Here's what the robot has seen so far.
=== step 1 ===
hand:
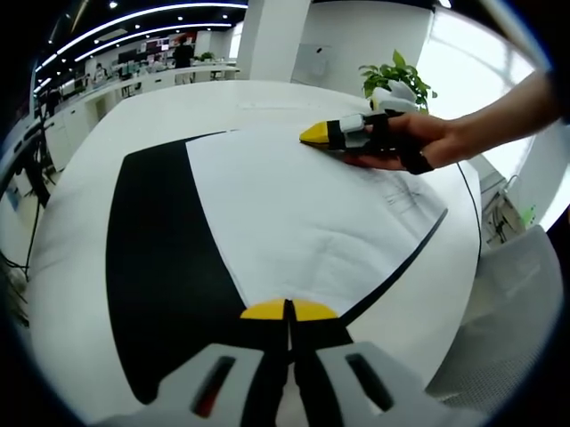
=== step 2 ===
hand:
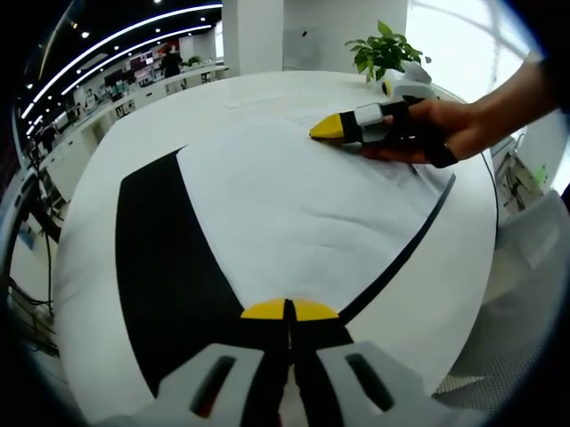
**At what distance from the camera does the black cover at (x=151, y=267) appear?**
About 5.2 inches from the camera.

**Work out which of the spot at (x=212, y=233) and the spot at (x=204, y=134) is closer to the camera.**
Pretty sure it's the spot at (x=212, y=233).

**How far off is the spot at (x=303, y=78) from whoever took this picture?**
Its depth is about 27.6 inches.

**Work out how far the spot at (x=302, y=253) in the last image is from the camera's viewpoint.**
Approximately 5.6 inches.

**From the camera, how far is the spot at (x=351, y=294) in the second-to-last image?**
5.2 inches or so.

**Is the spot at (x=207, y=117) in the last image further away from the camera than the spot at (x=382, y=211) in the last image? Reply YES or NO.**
YES

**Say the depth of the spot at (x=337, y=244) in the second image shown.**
5.8 inches from the camera.

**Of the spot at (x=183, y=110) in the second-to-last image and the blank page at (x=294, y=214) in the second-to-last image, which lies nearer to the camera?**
The blank page at (x=294, y=214) in the second-to-last image is closest.

